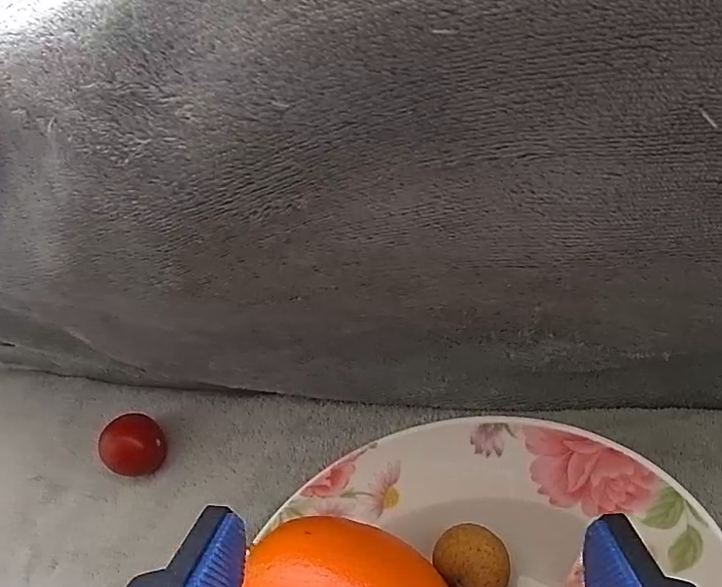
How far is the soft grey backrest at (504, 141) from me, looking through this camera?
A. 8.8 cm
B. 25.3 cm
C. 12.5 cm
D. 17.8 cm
C.
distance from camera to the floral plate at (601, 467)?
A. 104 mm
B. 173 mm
B.
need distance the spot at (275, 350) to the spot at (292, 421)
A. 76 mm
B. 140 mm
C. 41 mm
C.
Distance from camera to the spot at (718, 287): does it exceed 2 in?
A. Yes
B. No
A.
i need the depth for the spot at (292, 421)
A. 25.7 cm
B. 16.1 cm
A.
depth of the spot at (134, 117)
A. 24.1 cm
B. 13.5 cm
B.
